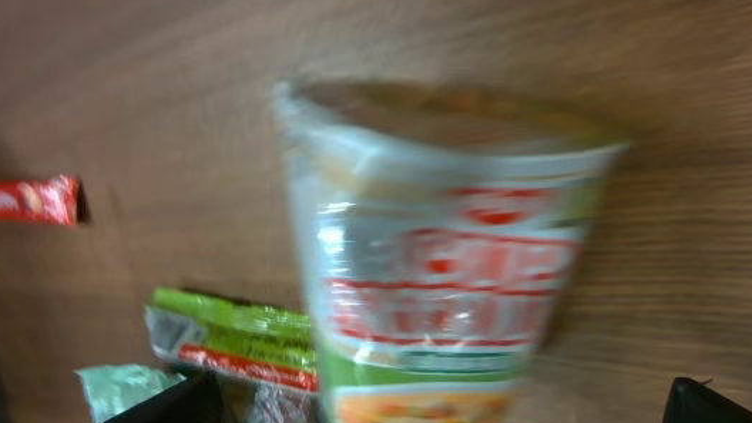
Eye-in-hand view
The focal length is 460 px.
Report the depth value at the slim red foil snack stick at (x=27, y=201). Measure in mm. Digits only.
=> 335
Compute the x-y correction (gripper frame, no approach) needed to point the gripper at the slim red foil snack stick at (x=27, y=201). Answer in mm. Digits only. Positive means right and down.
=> [-306, 49]
